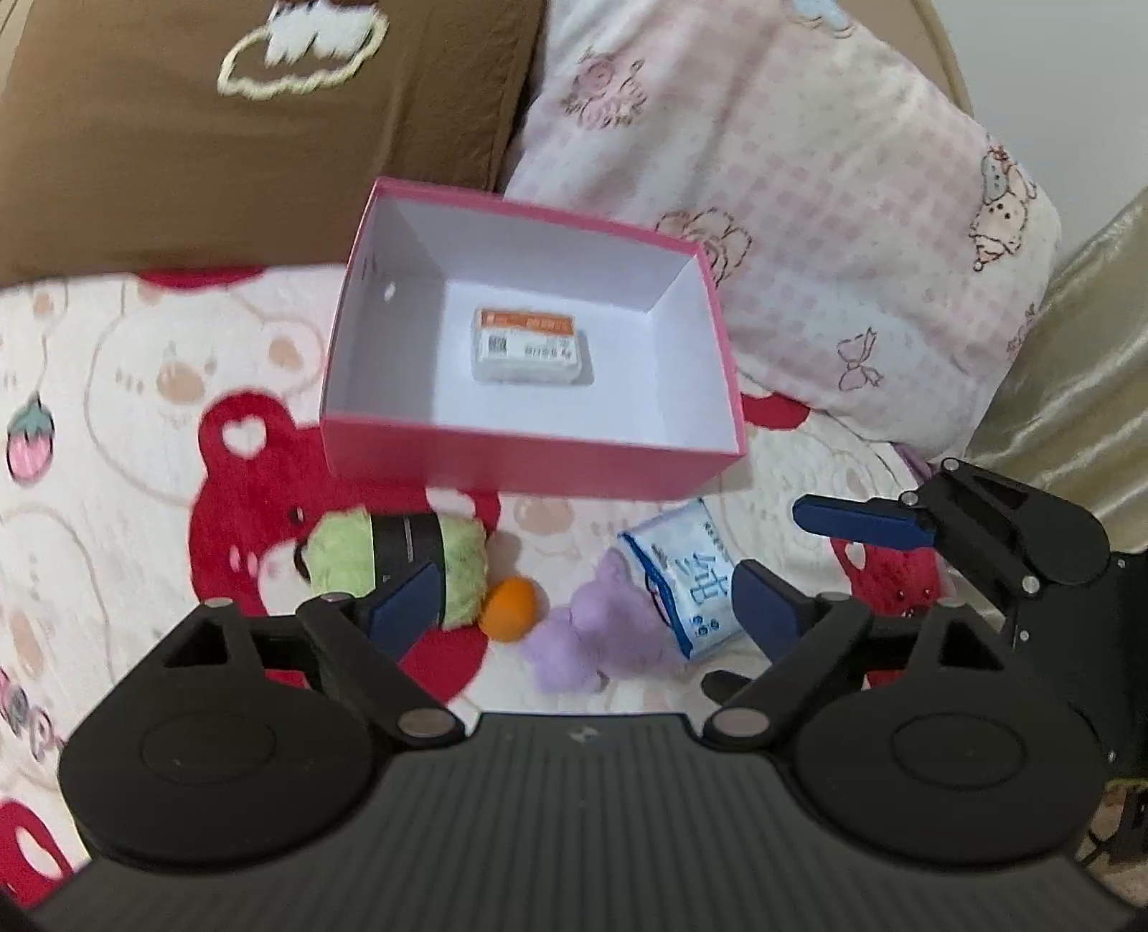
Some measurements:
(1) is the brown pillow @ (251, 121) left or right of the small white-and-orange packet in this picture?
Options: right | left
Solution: left
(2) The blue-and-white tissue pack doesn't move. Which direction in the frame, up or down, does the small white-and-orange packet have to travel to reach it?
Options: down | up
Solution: down
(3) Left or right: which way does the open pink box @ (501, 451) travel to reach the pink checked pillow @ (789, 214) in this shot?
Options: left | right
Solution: right
